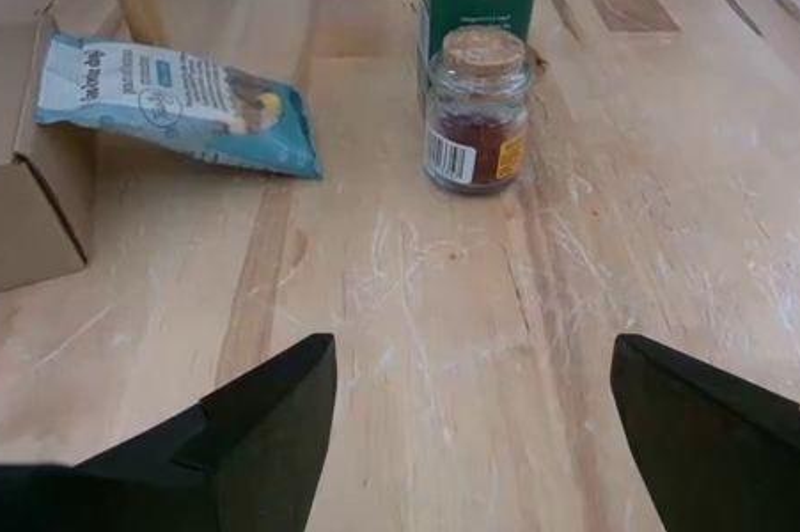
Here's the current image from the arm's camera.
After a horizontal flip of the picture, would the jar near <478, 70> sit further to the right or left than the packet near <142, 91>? left
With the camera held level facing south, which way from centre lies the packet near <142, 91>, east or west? east
